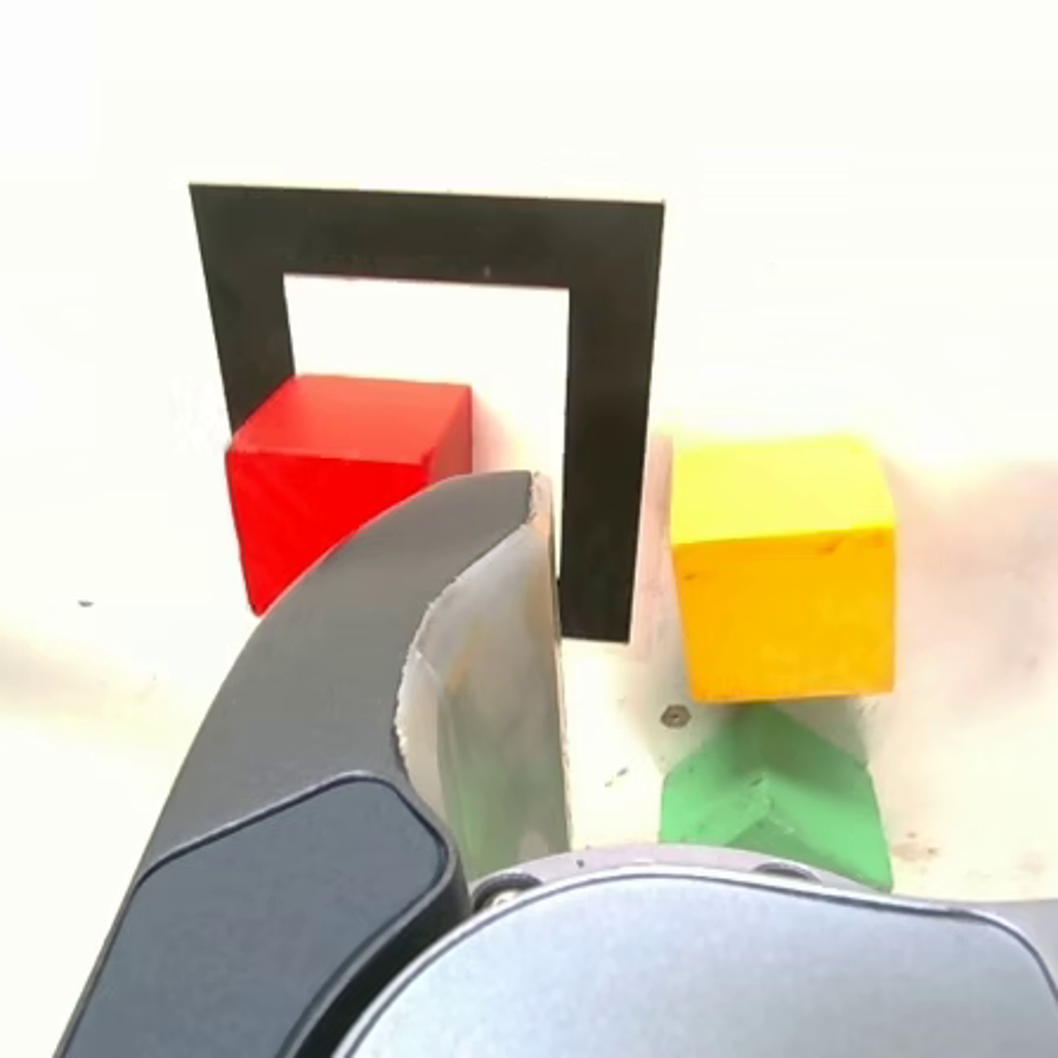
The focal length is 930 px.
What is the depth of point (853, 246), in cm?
17.7
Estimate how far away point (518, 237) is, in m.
0.185
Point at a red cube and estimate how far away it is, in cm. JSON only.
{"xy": [348, 473], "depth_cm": 17.2}
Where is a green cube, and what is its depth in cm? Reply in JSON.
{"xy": [775, 794], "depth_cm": 21.1}
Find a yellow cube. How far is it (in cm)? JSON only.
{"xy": [785, 567], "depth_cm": 17.3}
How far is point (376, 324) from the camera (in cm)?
19.9
